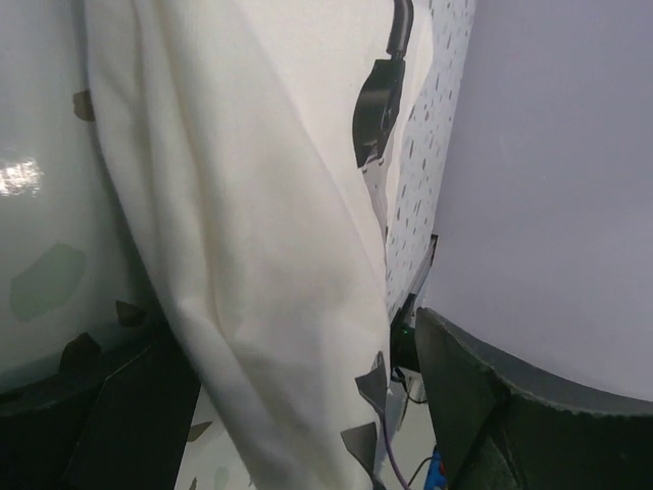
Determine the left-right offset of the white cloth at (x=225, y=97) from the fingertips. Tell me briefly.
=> Best guess: 16mm left.
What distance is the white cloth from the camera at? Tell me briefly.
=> The camera is 90mm from the white cloth.
